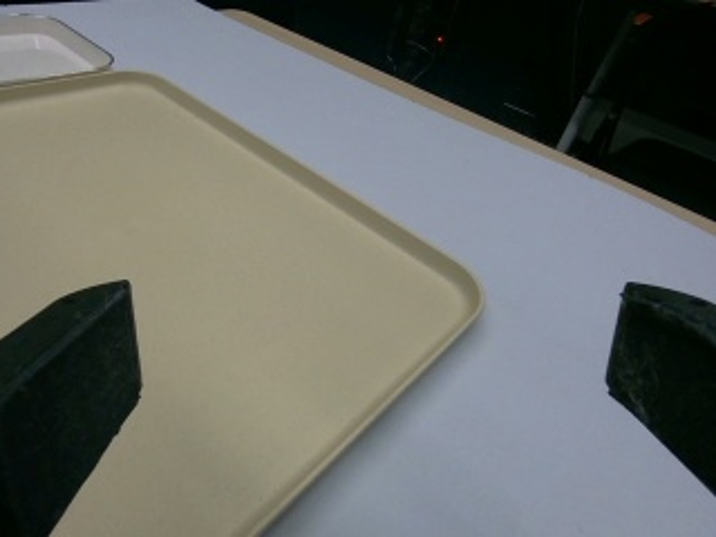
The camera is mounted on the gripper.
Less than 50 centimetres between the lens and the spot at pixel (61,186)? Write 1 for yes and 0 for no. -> 1
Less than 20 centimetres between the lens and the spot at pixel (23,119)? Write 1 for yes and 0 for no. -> 0
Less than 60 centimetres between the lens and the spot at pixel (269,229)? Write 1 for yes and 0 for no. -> 1
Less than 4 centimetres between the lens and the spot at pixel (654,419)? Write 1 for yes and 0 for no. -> 0
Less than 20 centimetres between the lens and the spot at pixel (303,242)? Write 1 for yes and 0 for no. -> 0
